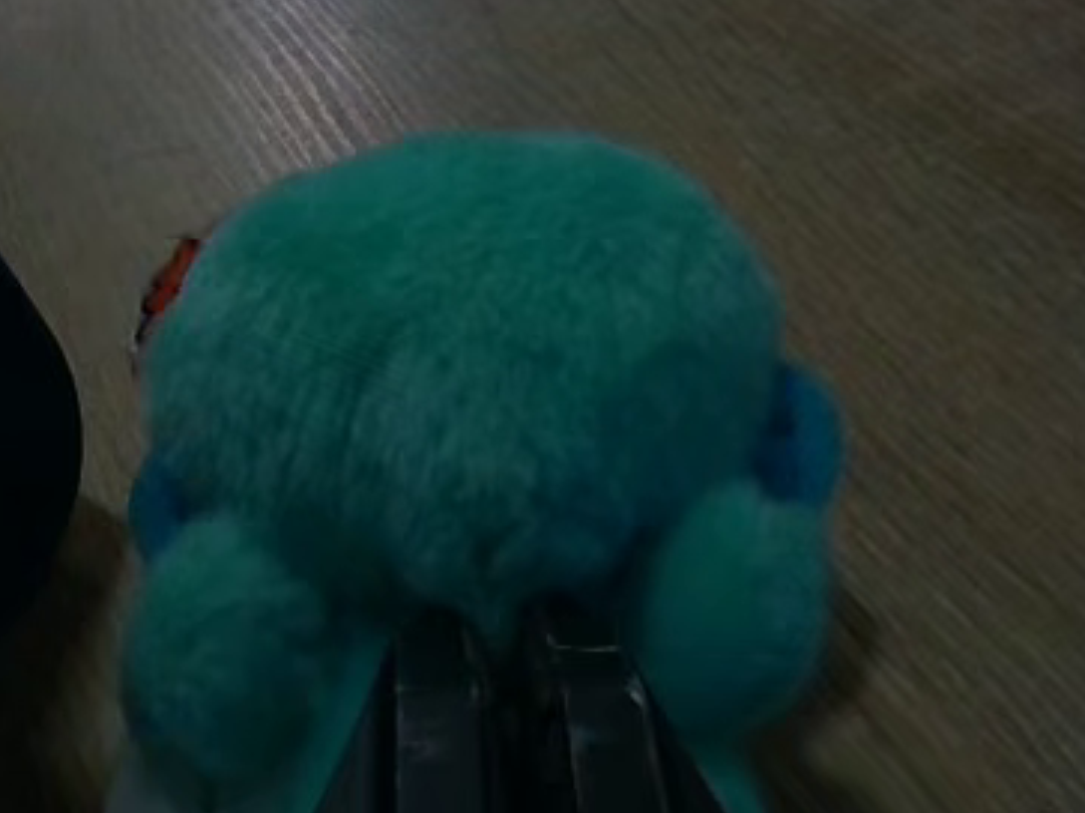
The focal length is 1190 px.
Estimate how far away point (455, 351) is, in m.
0.103
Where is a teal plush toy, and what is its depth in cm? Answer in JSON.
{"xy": [473, 375], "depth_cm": 10.1}
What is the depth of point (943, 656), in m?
0.158
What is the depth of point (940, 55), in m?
0.244
